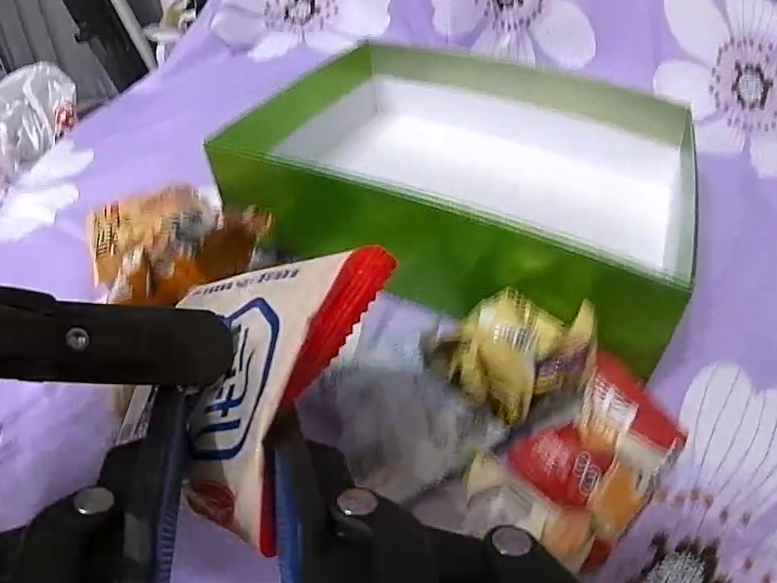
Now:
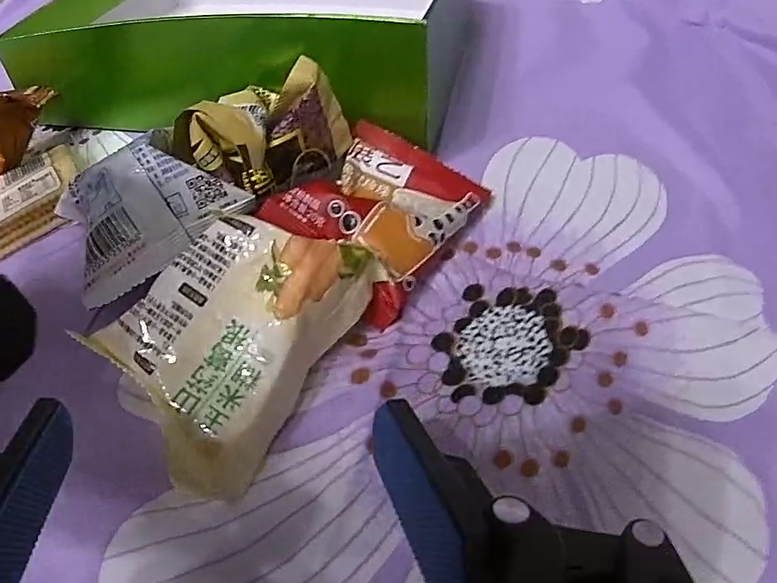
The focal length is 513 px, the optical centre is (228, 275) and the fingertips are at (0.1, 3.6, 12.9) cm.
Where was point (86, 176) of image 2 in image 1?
[346, 377]
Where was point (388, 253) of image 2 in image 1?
[614, 514]
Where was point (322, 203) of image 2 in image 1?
[570, 457]
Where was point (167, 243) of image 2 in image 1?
[423, 469]
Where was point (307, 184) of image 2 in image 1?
[557, 430]
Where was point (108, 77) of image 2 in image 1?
[328, 214]
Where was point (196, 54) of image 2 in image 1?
[433, 226]
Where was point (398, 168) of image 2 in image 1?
[625, 409]
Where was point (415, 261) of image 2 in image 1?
[628, 516]
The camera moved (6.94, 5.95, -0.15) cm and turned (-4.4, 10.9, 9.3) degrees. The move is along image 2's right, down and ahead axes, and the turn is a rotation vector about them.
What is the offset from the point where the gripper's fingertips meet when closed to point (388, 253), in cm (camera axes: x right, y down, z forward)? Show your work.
In image 1: (614, 514)
Lens distortion: too large to triangulate
Depth ≈ 16.1 cm
Right of the camera ≈ 5.2 cm
Down from the camera ≈ -0.7 cm
Offset = (right, down, depth) - fingertips = (5.2, -0.7, 16.1) - (0.1, 3.6, 12.9) = (5.1, -4.3, 3.2) cm
Between the fingers? no
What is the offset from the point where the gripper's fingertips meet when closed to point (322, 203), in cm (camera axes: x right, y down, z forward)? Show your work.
In image 1: (570, 457)
Lens distortion: too large to triangulate
Depth ≈ 17.3 cm
Right of the camera = (x - centre x) × depth / focal length = (322 - 228) × 17.3 / 513 = 3.2 cm
Down from the camera = (y - centre y) × depth / focal length = (203 - 275) × 17.3 / 513 = -2.4 cm
Offset = (right, down, depth) - fingertips = (3.2, -2.4, 17.3) - (0.1, 3.6, 12.9) = (3.1, -6.0, 4.4) cm
Between the fingers? no
